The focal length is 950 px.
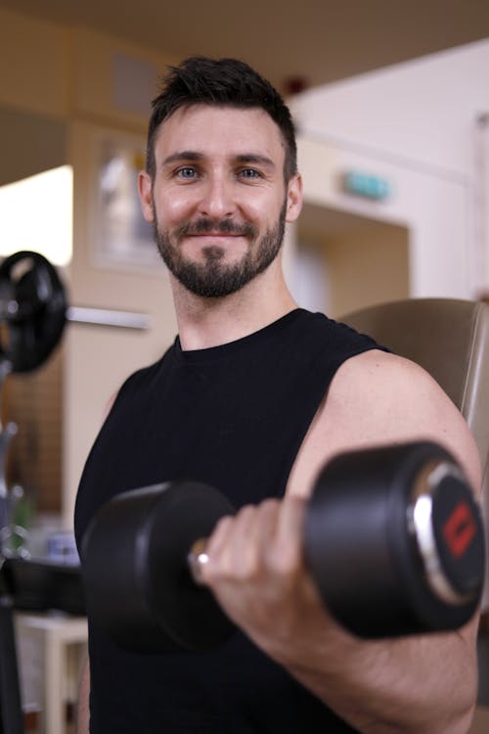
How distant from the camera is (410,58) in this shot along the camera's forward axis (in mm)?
3691

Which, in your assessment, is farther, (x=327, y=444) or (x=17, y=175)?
(x=17, y=175)

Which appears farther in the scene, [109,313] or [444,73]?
[444,73]

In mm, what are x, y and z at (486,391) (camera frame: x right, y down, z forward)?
(300, 31, 1175)

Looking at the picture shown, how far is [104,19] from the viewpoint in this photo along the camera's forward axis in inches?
136

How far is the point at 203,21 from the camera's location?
134 inches

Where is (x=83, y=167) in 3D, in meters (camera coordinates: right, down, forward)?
(-0.60, -0.74, 3.54)

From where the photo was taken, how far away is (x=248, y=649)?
1008 mm

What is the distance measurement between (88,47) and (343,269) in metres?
2.38

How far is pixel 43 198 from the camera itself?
11.2ft

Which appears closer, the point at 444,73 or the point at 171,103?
the point at 171,103

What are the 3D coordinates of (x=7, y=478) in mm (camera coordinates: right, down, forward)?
(-835, 391, 3332)

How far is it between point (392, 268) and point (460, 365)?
13.7 ft

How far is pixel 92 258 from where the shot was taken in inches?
140

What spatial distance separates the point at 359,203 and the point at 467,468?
4.09 meters

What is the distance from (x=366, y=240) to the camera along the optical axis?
17.5ft

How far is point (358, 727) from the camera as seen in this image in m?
0.88

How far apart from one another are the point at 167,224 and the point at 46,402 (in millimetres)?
2261

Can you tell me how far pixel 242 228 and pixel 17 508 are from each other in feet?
7.82

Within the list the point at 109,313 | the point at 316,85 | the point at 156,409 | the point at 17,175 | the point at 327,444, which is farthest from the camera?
the point at 316,85

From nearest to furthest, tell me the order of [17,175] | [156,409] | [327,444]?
1. [327,444]
2. [156,409]
3. [17,175]

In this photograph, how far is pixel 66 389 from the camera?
3.44m

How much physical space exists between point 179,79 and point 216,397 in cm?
43
